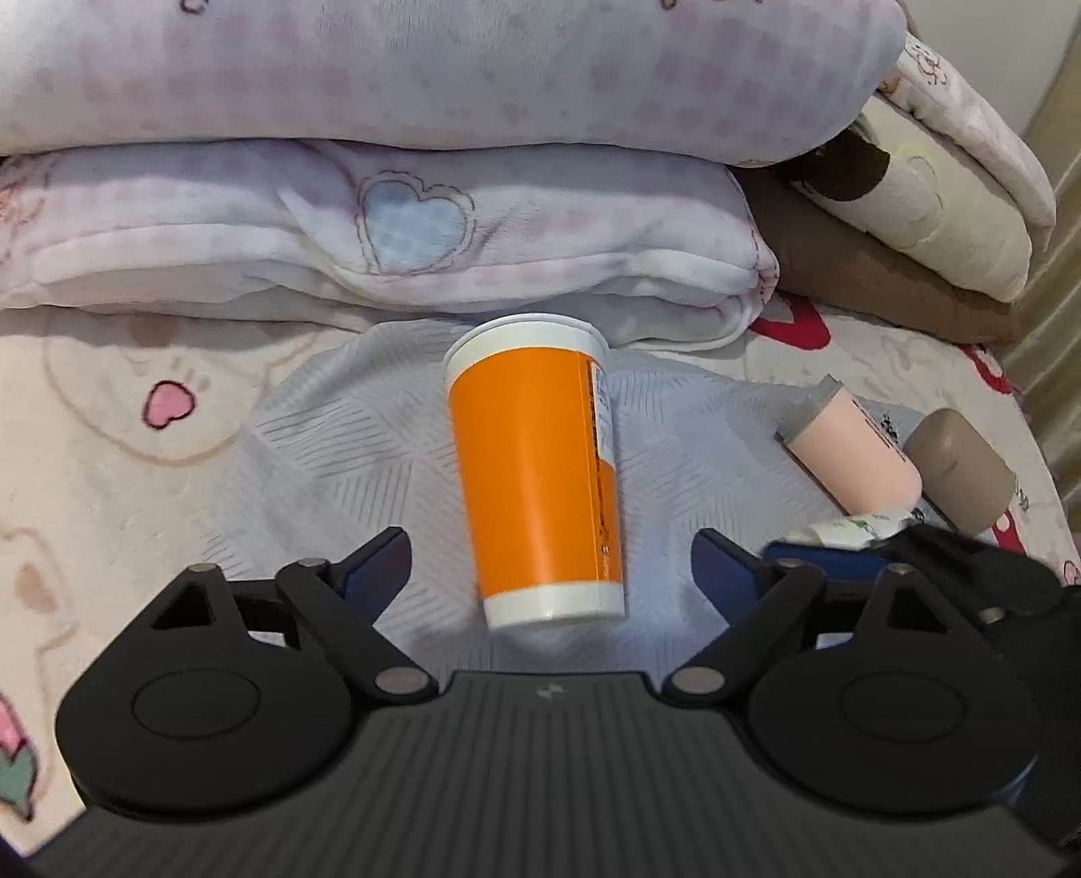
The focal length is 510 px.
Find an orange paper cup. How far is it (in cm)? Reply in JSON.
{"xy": [527, 392], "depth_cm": 21.8}
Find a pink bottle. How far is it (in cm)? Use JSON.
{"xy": [827, 431], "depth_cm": 29.7}
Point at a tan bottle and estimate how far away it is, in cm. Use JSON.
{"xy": [970, 483], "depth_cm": 30.9}
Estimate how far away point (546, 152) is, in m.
0.27
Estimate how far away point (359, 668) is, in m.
0.06
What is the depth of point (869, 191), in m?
0.37
